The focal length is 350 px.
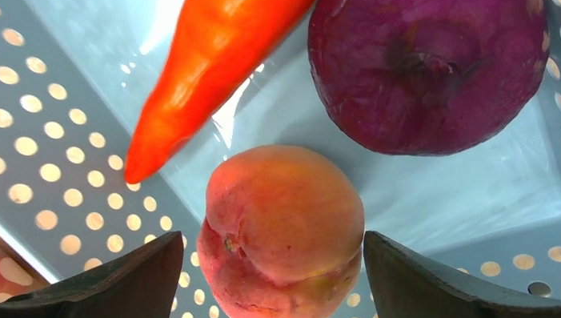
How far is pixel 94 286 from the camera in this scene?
0.080 m

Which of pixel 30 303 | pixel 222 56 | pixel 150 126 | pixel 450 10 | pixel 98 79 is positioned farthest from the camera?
pixel 98 79

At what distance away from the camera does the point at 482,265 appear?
177mm

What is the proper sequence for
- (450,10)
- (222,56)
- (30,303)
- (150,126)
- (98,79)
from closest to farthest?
(30,303) → (450,10) → (222,56) → (150,126) → (98,79)

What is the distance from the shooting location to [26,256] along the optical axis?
13.6 centimetres

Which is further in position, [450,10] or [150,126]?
[150,126]

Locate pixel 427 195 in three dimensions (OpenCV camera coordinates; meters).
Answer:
(0.077, 0.019, 0.183)

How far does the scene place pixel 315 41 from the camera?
118mm

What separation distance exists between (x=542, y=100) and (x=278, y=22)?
11.5cm

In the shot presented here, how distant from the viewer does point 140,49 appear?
0.172m

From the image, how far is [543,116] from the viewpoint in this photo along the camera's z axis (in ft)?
0.496

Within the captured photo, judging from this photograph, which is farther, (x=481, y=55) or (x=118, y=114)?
(x=118, y=114)

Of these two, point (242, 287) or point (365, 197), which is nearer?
point (242, 287)

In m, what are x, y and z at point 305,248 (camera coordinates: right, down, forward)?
(0.009, 0.032, 0.125)

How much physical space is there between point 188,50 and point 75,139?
3.22 inches

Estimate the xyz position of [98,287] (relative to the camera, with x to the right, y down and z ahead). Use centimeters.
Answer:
(-4.2, 3.0, 7.9)

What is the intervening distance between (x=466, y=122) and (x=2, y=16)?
20.0 cm

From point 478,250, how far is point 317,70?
0.449ft

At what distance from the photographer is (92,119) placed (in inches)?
7.12

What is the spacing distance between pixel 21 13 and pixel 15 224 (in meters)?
0.104

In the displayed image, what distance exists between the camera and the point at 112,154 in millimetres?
184

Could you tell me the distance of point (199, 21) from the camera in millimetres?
123
